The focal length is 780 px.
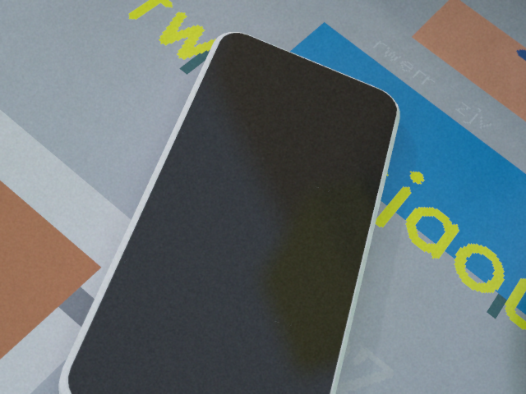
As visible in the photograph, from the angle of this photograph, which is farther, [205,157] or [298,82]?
[298,82]

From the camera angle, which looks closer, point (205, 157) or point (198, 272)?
point (198, 272)

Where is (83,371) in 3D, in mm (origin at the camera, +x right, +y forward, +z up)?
(-47, 205, -46)

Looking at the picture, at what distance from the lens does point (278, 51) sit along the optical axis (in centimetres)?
28.5

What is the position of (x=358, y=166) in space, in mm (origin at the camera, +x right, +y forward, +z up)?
(33, 267, 10)

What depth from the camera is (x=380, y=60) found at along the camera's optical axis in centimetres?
30.9

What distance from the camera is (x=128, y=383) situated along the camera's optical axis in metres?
0.206

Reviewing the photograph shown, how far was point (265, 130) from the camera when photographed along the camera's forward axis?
0.866 ft

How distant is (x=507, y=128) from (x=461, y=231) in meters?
0.058

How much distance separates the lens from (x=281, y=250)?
24.1cm

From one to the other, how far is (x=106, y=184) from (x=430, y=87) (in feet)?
0.448

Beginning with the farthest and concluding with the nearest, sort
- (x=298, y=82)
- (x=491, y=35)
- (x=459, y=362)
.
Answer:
(x=491, y=35) → (x=298, y=82) → (x=459, y=362)

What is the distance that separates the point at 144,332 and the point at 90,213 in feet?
0.148

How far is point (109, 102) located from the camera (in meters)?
0.263

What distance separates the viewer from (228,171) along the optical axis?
251 mm

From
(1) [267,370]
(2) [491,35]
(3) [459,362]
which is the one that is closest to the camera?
(1) [267,370]

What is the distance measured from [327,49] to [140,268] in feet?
0.415

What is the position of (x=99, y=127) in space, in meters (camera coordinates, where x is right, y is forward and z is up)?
(-0.054, 0.257, 0.023)

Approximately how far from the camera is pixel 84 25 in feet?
0.913

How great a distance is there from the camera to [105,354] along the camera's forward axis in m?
0.209

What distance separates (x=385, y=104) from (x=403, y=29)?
0.053m

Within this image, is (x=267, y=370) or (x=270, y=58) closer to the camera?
(x=267, y=370)

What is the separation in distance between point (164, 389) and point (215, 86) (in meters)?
0.108
